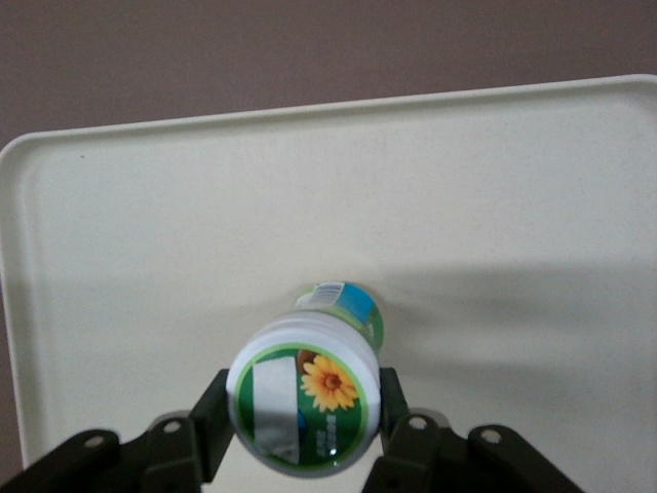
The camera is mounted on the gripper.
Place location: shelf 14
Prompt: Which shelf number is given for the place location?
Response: Shelf 14

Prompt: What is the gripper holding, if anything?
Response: It is holding a small white-lidded container with a green label and a yellow flower on it.

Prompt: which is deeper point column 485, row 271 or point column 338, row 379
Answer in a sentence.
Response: My answer is point column 485, row 271.

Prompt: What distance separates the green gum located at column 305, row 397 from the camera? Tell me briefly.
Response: Approximately 13.0 cm.

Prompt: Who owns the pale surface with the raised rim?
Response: The photo can't show who owns it.

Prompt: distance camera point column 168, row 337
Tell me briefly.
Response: Estimated at 23.2 cm.

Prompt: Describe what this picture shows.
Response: Two black gripper fingers hold a small white, green and blue container over a cream-white tray on a brownish surface.

